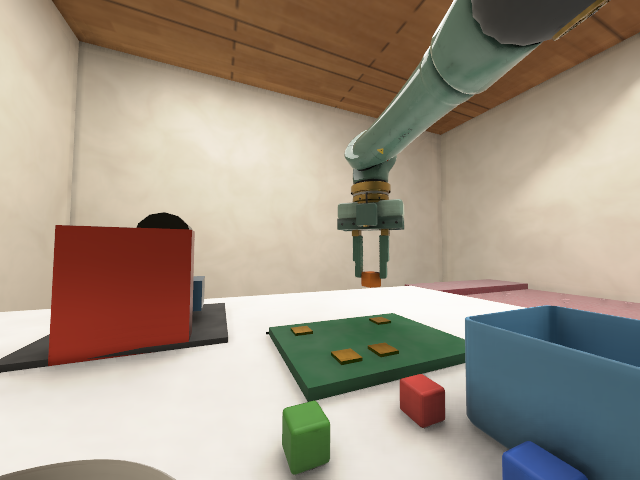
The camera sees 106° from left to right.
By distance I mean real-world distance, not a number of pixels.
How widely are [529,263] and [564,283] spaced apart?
13.16 inches

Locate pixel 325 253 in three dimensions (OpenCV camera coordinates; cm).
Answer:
(6.6, 16.2, 289.9)

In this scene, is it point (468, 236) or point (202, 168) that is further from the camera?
point (468, 236)

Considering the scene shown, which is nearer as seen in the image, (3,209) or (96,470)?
(96,470)

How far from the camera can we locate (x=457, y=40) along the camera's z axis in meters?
0.207

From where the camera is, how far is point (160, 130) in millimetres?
2286

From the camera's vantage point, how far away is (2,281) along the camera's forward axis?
139.8 centimetres

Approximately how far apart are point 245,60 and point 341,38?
918mm

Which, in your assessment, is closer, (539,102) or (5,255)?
(5,255)

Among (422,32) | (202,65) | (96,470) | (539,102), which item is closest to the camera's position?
(96,470)

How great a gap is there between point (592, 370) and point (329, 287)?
2824 mm

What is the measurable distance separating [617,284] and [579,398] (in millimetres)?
3053

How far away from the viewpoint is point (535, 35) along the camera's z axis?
162mm

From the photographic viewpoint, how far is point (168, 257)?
320mm

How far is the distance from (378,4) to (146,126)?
7.205 feet

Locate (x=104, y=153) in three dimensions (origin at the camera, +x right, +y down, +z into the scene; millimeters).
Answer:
(-1891, -759, 2117)

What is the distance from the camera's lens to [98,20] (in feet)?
6.198

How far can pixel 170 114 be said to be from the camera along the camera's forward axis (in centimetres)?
232.2

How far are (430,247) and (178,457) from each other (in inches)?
149.90

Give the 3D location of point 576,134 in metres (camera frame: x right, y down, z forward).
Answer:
(2.435, -1.002, 2.290)

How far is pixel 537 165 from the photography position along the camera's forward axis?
8.423 feet

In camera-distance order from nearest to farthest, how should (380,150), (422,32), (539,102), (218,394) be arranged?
1. (218,394)
2. (380,150)
3. (422,32)
4. (539,102)

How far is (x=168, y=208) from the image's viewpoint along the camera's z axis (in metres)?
2.289
